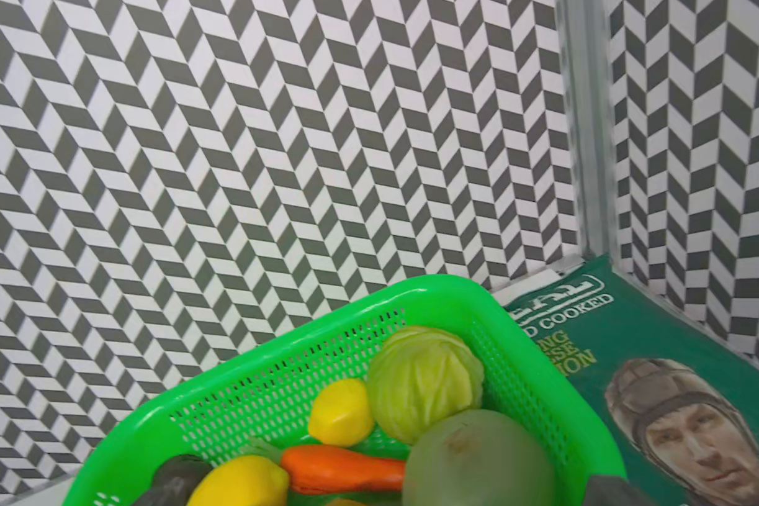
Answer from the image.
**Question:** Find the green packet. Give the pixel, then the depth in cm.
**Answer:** (758,418), 26.9 cm

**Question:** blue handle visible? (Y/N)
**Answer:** N

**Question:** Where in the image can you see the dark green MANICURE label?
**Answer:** no dark green MANICURE label visible

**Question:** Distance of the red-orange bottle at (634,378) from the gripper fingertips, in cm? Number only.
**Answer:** red-orange bottle not visible

